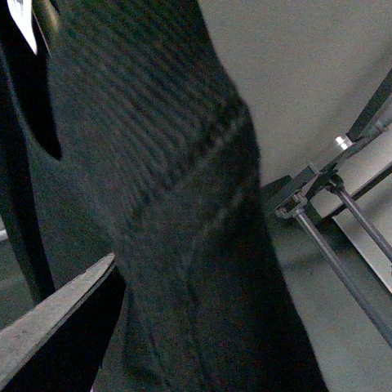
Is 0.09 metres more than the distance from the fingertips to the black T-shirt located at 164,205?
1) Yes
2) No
1) Yes
